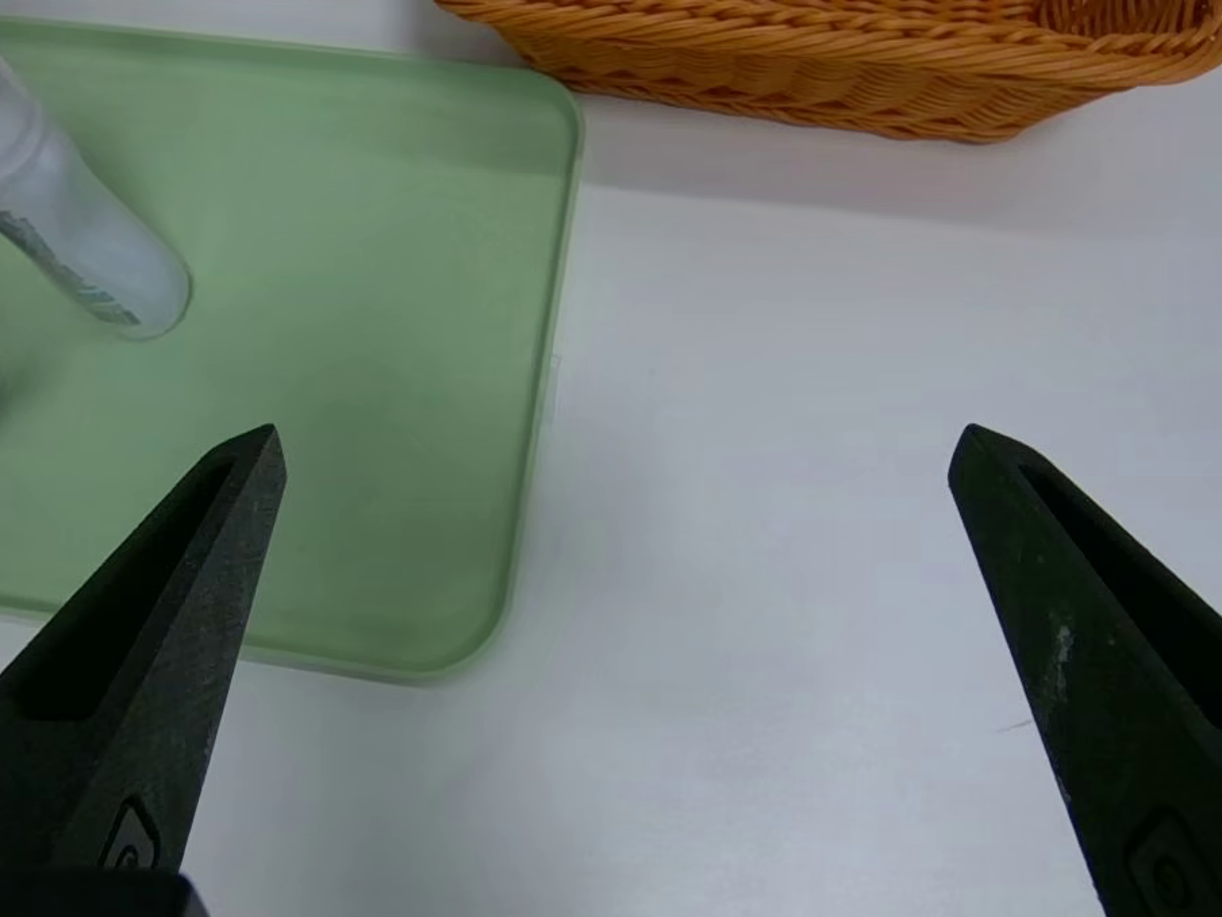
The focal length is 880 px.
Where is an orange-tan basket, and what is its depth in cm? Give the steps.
Pixel: (854, 68)
Opposite edges: (542, 72), (1207, 72)
Size in pixels = 1207 - 542 = 665 px
Real size: about 24.7 cm
Distance = focal length * real size / size in pixels = 880 * 24.7 / 665 = 32.7 cm
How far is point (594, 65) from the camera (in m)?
0.371
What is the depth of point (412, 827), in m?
0.321
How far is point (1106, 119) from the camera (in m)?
0.387
